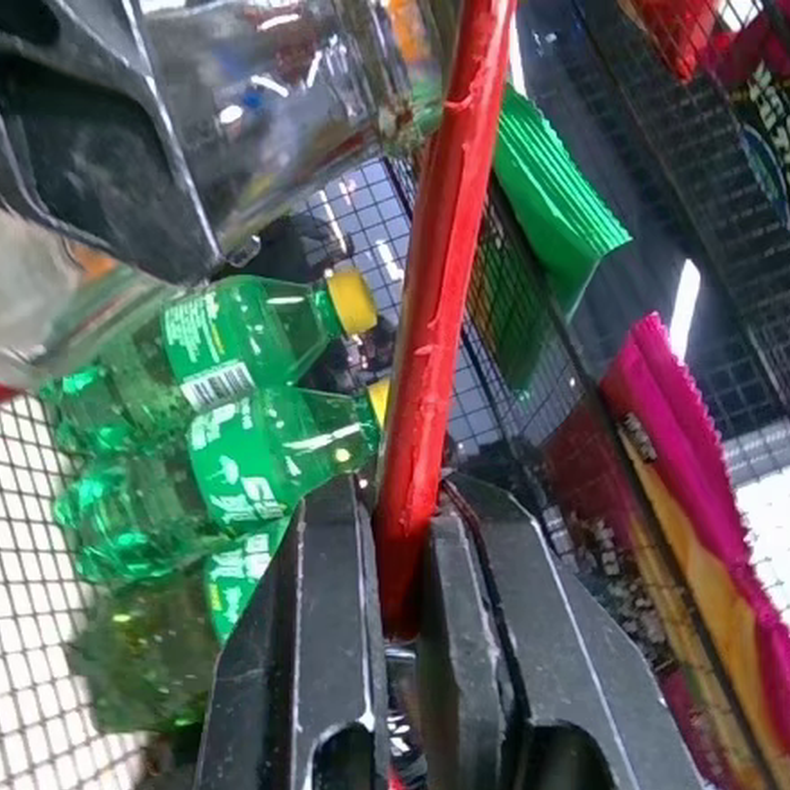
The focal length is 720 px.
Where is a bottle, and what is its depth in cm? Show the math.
Location: (232, 340)
Opposite edges: (58, 427), (363, 280)
Span in the image = sqrt((363 - 58)**2 + (427 - 280)**2) = 339 px
Real span ~ 16.6 cm
Depth = focal length * real span / span in the image = 720 * 16.6 / 339 = 35.3 cm
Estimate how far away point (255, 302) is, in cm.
34.3
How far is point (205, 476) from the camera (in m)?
0.295
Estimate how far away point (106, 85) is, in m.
0.068
